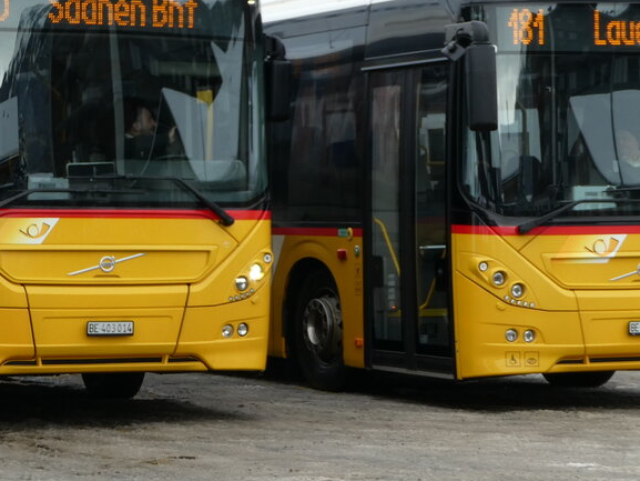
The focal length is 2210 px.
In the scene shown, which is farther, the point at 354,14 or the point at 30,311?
the point at 354,14

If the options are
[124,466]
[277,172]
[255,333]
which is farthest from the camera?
[277,172]

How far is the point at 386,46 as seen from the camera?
15779mm

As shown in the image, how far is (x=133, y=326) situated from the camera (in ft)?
44.3

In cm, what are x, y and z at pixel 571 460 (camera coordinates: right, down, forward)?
(138, 120, 1231)

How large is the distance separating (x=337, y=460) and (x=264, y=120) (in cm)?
283

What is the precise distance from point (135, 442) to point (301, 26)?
5183mm

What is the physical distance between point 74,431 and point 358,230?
10.8 ft

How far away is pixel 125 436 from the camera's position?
1338 centimetres

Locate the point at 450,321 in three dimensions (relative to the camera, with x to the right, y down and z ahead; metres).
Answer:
(0.87, 0.54, 14.88)

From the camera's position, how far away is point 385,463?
474 inches

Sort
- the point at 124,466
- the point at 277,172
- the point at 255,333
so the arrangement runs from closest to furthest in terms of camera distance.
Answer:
the point at 124,466 → the point at 255,333 → the point at 277,172

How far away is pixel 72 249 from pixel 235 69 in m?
1.64

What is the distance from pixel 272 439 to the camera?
1325cm

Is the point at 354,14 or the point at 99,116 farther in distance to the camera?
the point at 354,14

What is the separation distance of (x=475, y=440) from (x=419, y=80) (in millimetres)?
3041

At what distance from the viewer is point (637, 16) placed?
15.2m

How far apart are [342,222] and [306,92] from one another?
1.22 meters

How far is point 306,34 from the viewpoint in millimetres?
17123

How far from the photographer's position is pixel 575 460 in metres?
12.3

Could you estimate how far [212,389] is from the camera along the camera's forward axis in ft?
57.0

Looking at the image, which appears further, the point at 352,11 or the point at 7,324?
the point at 352,11

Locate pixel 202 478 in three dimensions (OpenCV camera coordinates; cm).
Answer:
(-60, 121, 1129)
